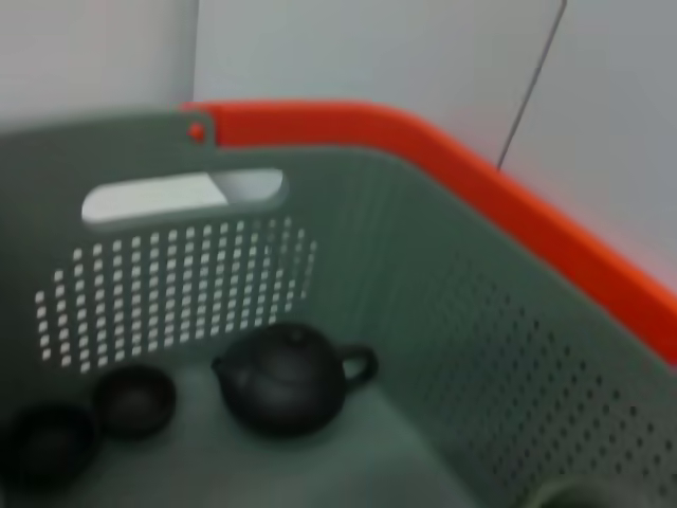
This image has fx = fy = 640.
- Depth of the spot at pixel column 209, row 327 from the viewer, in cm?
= 41.5
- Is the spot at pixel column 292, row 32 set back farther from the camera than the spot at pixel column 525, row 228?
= yes
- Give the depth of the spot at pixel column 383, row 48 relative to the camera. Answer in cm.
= 40.7
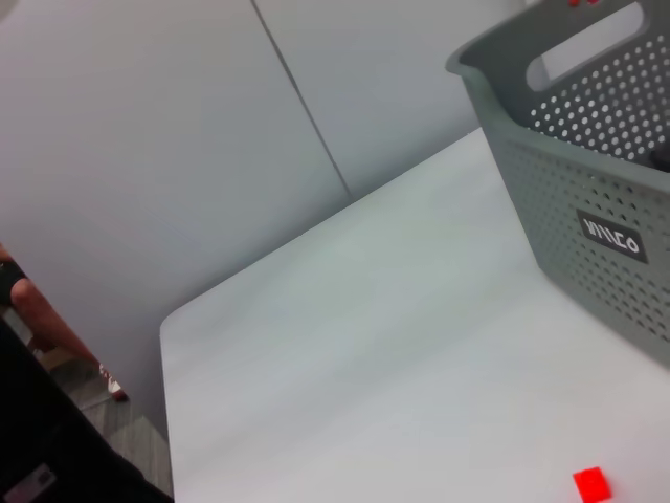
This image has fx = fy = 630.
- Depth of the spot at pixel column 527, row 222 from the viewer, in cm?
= 49.3
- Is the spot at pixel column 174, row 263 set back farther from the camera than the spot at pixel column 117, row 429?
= no
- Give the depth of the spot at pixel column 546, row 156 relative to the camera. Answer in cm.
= 39.2
